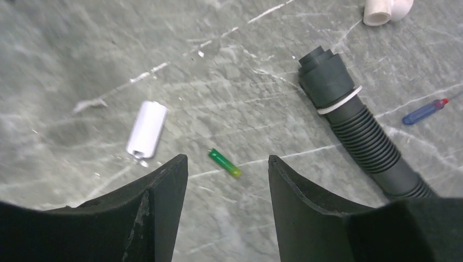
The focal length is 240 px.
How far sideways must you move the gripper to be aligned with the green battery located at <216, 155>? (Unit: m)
Estimate: 0.016 meters to the left.
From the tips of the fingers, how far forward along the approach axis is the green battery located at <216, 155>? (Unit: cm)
6.5 centimeters from the fingertips.
